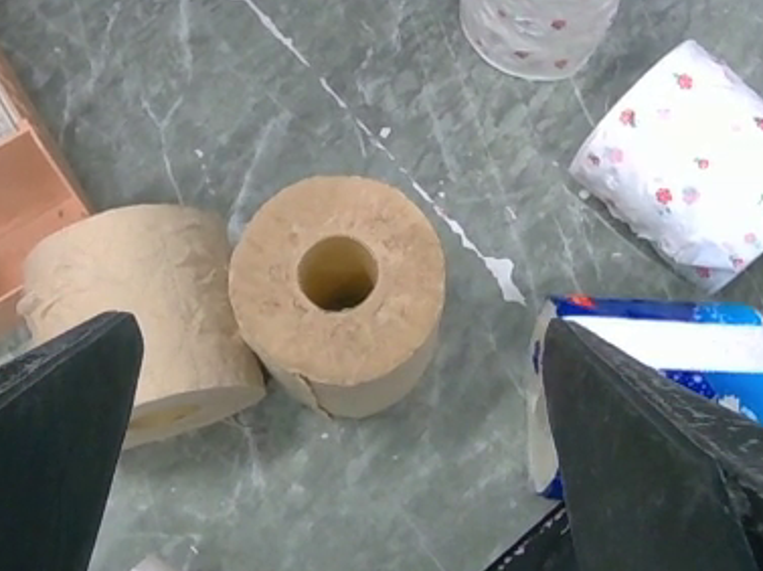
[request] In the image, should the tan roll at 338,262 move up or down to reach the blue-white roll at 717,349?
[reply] down
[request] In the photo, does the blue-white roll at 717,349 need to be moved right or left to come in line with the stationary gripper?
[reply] left
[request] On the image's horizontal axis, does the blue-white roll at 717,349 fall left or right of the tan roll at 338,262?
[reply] right
